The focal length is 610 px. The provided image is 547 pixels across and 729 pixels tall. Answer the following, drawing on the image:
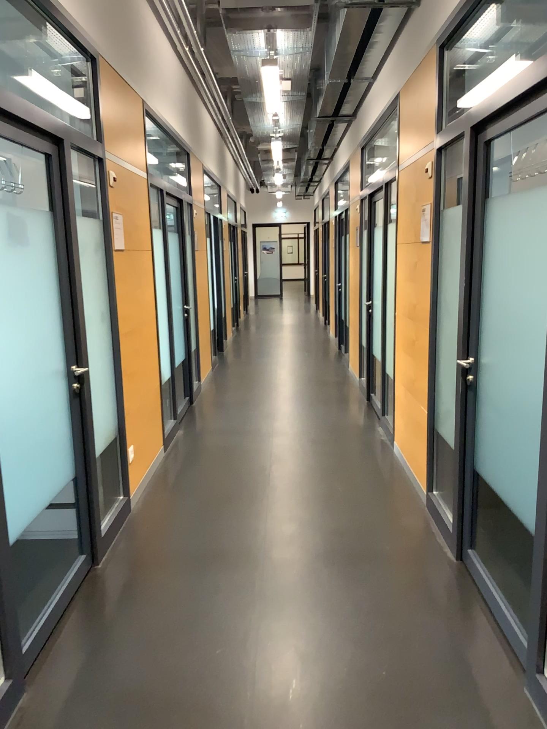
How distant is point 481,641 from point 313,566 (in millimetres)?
867

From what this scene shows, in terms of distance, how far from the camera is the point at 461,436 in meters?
2.90

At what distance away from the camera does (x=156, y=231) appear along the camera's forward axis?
4570mm

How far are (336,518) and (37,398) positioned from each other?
6.09 feet

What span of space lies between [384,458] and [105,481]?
2.03 metres

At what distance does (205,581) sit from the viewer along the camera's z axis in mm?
2881

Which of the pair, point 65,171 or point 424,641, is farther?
point 65,171

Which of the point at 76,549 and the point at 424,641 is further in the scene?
the point at 76,549

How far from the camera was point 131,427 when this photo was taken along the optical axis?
4.05 m

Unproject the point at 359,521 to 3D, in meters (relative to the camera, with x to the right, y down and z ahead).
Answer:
(0.50, 0.94, 3.47)

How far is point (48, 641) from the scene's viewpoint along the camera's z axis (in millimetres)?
2455

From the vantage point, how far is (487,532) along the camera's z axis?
10.9 ft

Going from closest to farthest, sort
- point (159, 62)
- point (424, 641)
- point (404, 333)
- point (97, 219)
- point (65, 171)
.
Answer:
point (424, 641), point (65, 171), point (97, 219), point (404, 333), point (159, 62)

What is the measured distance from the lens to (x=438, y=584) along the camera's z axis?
281cm

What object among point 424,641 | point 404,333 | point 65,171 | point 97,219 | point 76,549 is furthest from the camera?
point 404,333

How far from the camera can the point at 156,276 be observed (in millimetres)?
4520

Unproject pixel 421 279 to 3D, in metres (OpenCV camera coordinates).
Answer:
(0.97, -0.50, 3.93)

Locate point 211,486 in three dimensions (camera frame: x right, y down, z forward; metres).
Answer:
(-0.41, 0.87, 4.02)

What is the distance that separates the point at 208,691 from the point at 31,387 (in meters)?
1.32

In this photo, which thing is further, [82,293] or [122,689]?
[82,293]

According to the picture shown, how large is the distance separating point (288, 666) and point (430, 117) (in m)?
2.95

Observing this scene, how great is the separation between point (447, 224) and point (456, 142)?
1.20 ft

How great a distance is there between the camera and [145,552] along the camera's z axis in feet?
10.4
